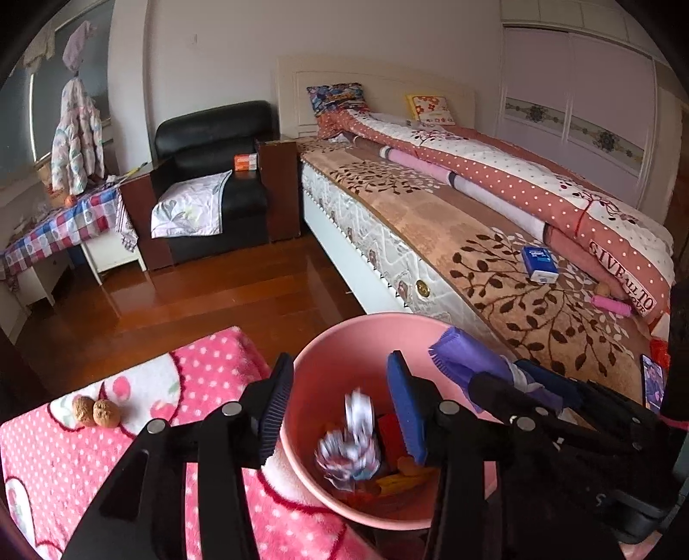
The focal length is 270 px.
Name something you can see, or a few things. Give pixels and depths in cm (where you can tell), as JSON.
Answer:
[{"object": "blue tissue pack", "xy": [539, 263], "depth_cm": 35.6}, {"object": "pink dotted blanket", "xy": [56, 465]}, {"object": "bed", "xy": [496, 238], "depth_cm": 46.5}, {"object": "black armchair", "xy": [215, 167], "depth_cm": 132.0}, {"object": "blurred white-and-blue wrapper", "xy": [351, 444]}, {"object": "pink basin", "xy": [327, 345], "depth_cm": 26.7}]

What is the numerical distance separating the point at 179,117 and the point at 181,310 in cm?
128.8

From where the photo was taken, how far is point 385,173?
31.10 inches

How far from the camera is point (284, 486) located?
0.169 metres

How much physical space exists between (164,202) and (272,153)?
57.4 centimetres

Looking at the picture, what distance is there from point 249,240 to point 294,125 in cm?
87.5

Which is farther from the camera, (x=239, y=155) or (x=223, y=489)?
(x=239, y=155)

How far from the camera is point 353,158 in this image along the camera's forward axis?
0.961 meters

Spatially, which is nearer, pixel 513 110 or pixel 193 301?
pixel 193 301

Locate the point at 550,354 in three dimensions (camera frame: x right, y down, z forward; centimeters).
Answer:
(28.7, 8.6, 27.5)

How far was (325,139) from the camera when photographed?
4.482 feet

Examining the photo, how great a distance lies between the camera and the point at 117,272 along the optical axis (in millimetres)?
1214

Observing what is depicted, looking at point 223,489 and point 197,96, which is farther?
point 197,96

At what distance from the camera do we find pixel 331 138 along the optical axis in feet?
4.454

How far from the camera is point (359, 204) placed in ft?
2.436

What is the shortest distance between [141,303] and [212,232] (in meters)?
0.515

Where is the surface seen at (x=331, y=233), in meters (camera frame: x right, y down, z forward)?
(-0.042, -0.232, 1.023)

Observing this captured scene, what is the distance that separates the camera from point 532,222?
0.464 meters
